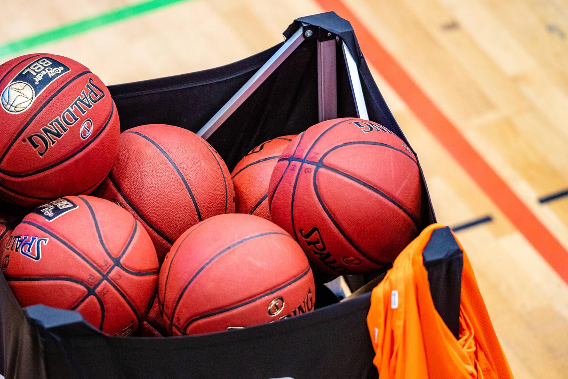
1. How far is the orange jersey at x=425, y=328 away from the orange basketball at x=41, y=130, in metres? Answer in a sentence.
The direct distance between the orange jersey at x=425, y=328 and the orange basketball at x=41, y=130 works out to 0.7 m.
2. How much distance separates the camera from the orange basketball at x=41, y=130, in metres? Answer in a sentence.
The distance from the camera to the orange basketball at x=41, y=130 is 1.6 m.
